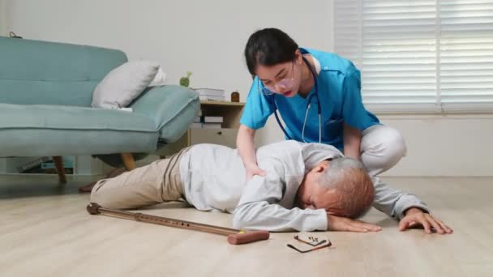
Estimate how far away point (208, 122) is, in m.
3.36
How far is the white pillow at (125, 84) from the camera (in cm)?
276.8
